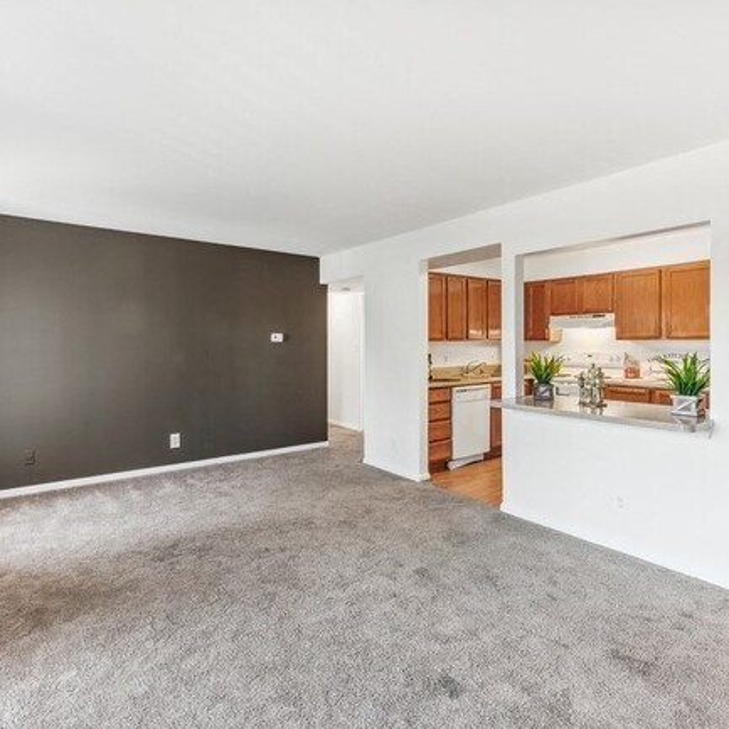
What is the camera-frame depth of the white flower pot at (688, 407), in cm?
291.4
